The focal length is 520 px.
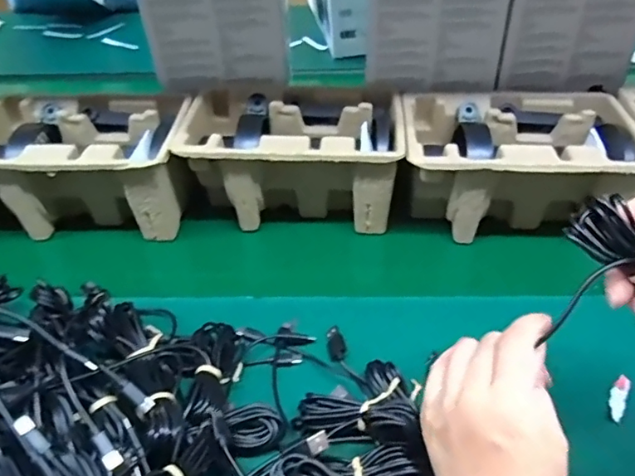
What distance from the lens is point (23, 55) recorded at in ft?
3.167

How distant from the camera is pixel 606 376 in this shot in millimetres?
417

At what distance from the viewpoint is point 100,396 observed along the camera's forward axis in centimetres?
35.8

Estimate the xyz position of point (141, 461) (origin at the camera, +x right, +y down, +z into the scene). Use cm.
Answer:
(-11.2, 14.2, 33.3)

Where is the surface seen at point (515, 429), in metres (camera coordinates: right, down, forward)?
(0.097, 0.094, 0.255)

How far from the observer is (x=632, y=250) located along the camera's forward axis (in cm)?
27.8

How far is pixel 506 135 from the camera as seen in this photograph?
1.788 ft

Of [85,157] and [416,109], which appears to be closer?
[85,157]

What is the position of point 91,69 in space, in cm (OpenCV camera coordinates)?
(-41.5, -31.1, 96.5)

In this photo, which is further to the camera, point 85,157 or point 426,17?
point 426,17

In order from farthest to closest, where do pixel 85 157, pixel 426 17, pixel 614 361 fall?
pixel 426 17
pixel 85 157
pixel 614 361

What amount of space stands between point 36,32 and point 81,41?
11.2 cm

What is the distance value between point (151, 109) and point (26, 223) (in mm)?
178

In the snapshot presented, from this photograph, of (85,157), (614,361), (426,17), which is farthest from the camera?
(426,17)

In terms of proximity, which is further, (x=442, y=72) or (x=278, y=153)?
(x=442, y=72)

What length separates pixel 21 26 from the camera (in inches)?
41.75

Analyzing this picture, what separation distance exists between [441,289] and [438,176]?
0.464 feet

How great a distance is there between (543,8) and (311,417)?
1.561 ft

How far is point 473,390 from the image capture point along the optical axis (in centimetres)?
27.3

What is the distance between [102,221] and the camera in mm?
589

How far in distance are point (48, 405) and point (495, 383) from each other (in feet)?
0.867

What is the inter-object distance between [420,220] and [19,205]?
0.420 meters

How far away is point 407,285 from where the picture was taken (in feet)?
1.875
